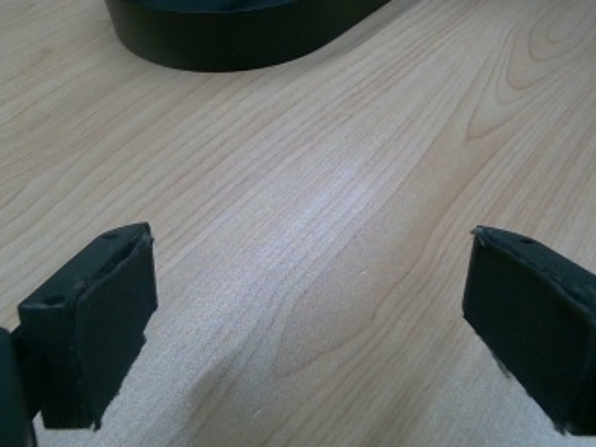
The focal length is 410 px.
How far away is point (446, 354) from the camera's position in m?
0.122

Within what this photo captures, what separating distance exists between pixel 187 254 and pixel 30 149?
0.319 ft

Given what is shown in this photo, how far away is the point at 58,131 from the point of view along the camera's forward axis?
18.0 cm

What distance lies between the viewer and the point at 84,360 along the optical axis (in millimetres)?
63

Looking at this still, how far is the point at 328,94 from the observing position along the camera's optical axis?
0.647 feet

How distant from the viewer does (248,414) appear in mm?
111

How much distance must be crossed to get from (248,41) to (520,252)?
0.167 m

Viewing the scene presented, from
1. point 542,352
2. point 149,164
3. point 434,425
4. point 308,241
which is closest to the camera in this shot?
point 542,352

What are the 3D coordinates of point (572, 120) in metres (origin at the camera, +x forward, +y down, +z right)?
(0.186, -0.046, 0.121)

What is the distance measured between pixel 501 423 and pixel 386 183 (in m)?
0.088

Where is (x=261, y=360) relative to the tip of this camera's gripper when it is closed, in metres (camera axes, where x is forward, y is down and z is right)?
(0.006, 0.033, -0.013)

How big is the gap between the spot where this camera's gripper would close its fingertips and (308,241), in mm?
31

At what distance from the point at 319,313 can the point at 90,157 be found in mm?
121

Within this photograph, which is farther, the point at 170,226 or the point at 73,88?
the point at 73,88

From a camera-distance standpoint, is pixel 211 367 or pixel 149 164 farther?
pixel 149 164

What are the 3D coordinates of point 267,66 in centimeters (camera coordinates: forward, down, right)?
(21.2, -8.3, -1.6)

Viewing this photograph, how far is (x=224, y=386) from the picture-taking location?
115mm

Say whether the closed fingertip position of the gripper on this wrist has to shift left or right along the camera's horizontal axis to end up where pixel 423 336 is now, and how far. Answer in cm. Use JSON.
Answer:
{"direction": "right", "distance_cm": 3.6}

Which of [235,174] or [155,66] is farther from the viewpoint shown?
[155,66]

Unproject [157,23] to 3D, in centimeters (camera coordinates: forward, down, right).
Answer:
(19.3, -9.8, -6.9)

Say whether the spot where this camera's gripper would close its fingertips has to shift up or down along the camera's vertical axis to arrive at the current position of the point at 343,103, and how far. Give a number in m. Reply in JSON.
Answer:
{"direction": "up", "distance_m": 0.064}

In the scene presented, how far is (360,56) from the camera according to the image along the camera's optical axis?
0.712ft

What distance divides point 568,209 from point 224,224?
5.02 inches

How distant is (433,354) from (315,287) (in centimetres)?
4.0

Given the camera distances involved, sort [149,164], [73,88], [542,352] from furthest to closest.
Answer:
[73,88]
[149,164]
[542,352]

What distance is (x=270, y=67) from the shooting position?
0.211m

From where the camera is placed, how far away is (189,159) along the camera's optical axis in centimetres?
17.0
